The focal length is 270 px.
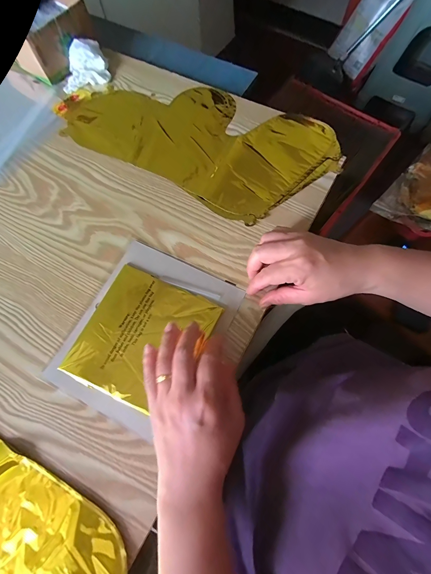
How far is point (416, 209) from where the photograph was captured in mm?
682

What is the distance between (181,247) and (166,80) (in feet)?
1.09

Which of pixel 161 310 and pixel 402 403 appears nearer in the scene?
pixel 402 403

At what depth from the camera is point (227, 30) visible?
151.8cm

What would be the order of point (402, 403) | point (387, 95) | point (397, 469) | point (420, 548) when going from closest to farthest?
point (420, 548) < point (397, 469) < point (402, 403) < point (387, 95)

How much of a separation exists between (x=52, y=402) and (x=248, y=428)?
0.24m

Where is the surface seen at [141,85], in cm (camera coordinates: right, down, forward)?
(-12.9, -35.3, 47.8)

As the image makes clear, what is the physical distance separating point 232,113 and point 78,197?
0.28m

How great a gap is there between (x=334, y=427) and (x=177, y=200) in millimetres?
331

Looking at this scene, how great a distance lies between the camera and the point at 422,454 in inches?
6.84

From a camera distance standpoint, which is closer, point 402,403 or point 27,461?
point 402,403

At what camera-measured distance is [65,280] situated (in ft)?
1.16

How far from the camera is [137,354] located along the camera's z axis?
0.31m

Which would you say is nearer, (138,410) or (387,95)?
(138,410)

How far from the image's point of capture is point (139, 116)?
1.458ft

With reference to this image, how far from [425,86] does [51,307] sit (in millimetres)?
1922

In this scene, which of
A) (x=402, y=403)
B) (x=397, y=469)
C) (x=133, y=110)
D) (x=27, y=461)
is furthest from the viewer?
(x=133, y=110)

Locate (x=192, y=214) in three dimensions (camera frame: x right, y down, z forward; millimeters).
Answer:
(-31, -100, 379)

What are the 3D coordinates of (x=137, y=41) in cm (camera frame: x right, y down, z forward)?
(-15.2, -47.7, 53.0)

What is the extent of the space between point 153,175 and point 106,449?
0.36 m

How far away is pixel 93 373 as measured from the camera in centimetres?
30.1

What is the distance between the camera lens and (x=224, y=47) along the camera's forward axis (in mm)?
1581

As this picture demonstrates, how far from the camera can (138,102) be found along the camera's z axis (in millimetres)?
457
